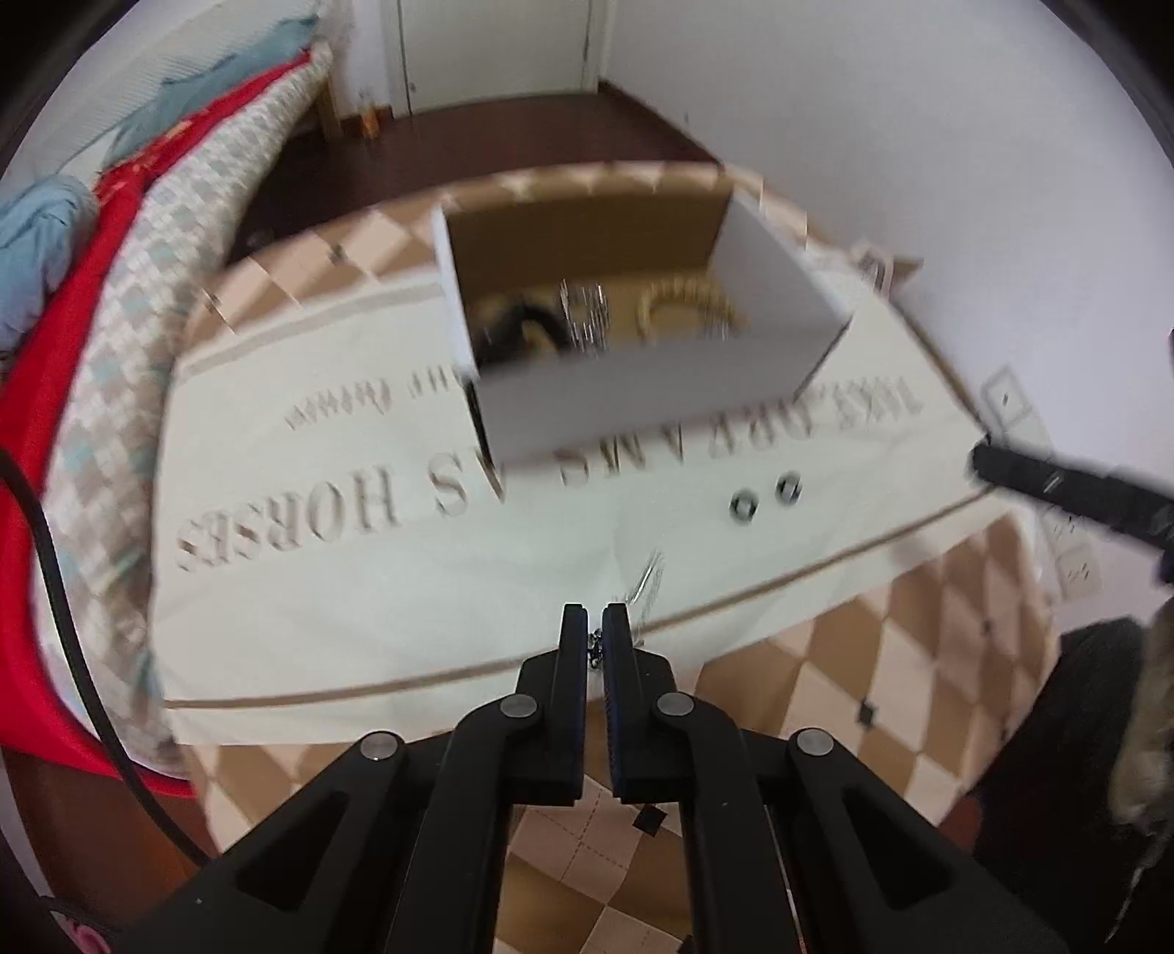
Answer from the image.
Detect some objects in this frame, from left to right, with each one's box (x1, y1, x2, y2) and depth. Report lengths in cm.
1. white cardboard box: [434, 192, 849, 466]; 17.5 cm
2. black bracelet: [473, 301, 572, 369]; 21.6 cm
3. silver jewelry: [559, 280, 610, 354]; 25.3 cm
4. silver jewelry: [588, 550, 665, 669]; 19.5 cm
5. small black ring: [729, 489, 758, 523]; 21.6 cm
6. small black ring: [776, 471, 802, 506]; 22.3 cm

